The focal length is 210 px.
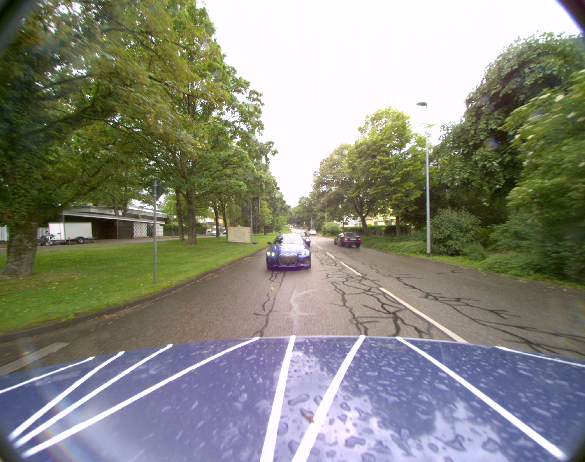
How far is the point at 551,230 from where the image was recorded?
579 centimetres

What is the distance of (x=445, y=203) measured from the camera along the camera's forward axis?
53.6ft

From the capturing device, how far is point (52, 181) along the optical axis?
786cm

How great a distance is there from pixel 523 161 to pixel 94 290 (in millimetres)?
13423

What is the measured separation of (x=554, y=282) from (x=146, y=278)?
42.2 feet

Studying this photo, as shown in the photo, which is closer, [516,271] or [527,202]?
[527,202]

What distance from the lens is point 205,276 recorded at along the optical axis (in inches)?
304

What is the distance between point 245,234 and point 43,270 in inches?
618

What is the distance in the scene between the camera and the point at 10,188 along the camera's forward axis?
5572 millimetres

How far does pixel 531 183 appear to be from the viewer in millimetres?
6084

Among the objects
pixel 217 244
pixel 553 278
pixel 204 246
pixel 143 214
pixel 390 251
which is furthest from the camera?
pixel 143 214

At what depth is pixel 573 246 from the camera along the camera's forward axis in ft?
18.0

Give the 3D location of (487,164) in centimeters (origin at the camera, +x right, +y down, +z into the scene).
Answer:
(984, -350, 1043)

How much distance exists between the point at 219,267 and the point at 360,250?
1118 cm

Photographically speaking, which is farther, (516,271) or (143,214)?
(143,214)

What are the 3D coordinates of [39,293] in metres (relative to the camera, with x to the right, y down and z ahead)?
(-6.52, 1.55, 5.27)

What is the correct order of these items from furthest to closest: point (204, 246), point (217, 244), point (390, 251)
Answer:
point (217, 244)
point (204, 246)
point (390, 251)

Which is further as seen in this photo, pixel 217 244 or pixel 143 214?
pixel 143 214

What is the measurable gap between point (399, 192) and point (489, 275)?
1027cm

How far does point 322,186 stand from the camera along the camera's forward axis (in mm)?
23908

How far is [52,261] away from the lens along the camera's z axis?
933 cm

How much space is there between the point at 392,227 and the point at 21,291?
2770cm

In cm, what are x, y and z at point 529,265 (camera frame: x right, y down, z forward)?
(757, 104, 658)
